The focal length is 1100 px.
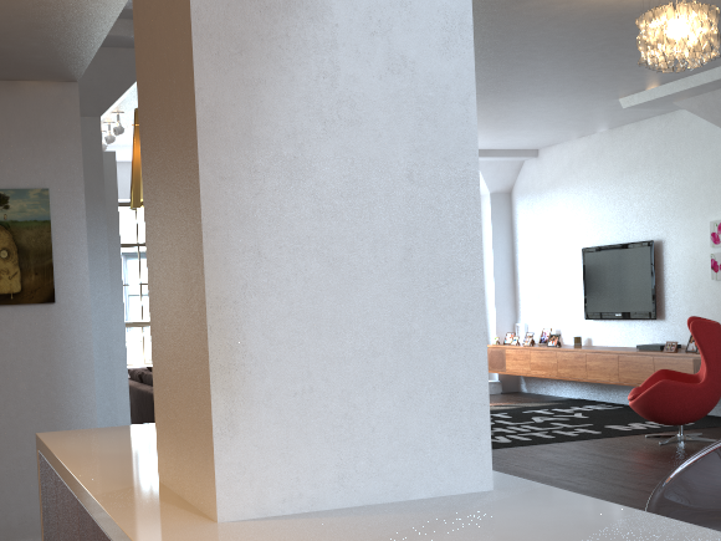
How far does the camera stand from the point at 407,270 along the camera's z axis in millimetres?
2269

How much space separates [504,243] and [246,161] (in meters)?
12.2

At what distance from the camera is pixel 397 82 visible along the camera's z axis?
228 cm

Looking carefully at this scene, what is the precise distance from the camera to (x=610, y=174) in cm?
1213

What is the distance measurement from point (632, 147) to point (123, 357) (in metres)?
6.31

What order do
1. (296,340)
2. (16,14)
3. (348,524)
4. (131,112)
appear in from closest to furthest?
1. (348,524)
2. (296,340)
3. (16,14)
4. (131,112)

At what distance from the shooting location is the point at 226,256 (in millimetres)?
2132

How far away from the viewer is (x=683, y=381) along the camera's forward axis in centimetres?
936

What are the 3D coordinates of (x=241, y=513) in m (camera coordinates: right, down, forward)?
(-0.23, 0.47, 2.12)

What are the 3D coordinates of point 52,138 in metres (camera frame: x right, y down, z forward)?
(-1.62, -0.69, 5.84)

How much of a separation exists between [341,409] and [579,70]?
7.06 metres

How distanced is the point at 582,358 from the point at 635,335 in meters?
0.61

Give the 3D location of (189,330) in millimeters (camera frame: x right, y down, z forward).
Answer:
(-351, 123, 2259)

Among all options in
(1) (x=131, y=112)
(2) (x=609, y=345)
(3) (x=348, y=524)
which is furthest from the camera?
(2) (x=609, y=345)

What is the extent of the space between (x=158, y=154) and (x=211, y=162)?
1.28ft

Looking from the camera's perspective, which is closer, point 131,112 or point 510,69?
point 510,69

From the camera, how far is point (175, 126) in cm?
230

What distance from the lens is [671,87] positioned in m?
9.52

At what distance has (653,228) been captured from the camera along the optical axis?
37.6 feet

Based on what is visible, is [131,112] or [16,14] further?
[131,112]

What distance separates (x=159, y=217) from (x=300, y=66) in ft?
1.73

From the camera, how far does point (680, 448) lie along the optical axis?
8.55 metres

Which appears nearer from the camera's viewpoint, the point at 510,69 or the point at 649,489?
the point at 649,489
